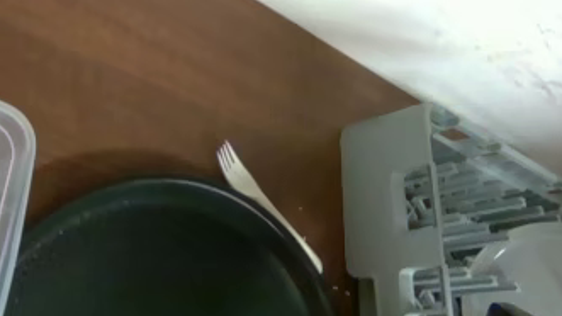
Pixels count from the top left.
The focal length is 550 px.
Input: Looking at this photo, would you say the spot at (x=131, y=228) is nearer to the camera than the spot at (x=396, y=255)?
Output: yes
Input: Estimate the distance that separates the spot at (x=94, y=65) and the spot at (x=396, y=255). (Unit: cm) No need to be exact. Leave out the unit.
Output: 33
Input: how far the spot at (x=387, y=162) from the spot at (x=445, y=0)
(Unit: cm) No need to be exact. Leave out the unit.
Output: 18
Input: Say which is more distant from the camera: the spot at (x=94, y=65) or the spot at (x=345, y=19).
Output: spot at (x=345, y=19)
